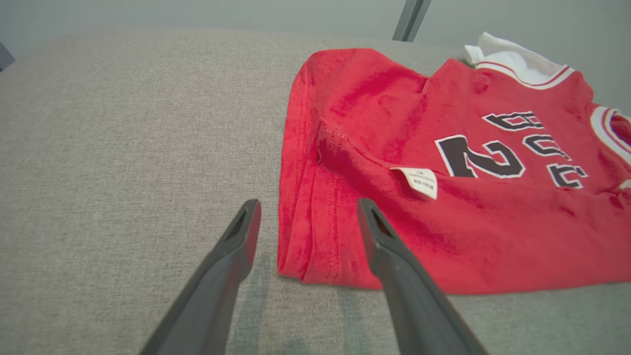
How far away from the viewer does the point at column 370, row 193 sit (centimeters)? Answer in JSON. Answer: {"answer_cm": 15.5}
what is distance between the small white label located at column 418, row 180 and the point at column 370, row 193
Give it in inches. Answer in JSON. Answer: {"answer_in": 1.2}
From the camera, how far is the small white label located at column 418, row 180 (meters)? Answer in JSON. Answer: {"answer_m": 0.148}
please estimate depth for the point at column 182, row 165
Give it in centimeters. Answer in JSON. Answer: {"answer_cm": 17.4}
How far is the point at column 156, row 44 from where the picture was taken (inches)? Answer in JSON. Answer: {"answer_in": 10.7}
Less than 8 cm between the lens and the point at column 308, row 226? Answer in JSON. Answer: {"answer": false}
